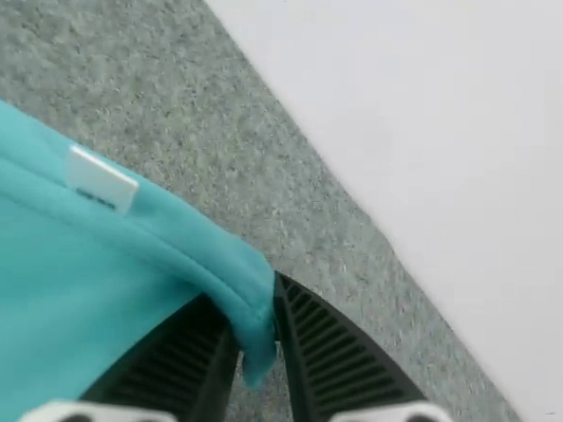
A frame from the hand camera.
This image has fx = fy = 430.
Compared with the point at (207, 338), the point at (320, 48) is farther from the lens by 121 millimetres.
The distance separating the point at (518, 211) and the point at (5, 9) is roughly 258 millimetres.
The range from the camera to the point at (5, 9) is 163 millimetres.
